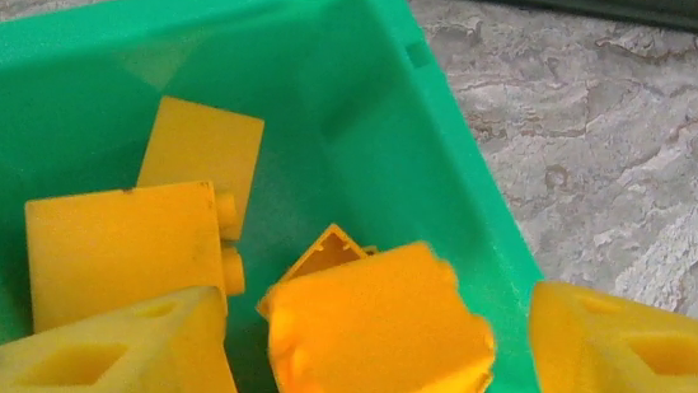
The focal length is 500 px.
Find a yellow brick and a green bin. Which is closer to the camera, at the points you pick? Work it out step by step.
Yellow brick: pixel (380, 333), depth ≈ 9.9 cm
Green bin: pixel (337, 23), depth ≈ 14.5 cm
Depths: 9.9 < 14.5
Closer to the camera: yellow brick
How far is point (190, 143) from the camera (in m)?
0.148
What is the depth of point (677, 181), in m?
0.260
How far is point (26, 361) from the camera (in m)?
0.064
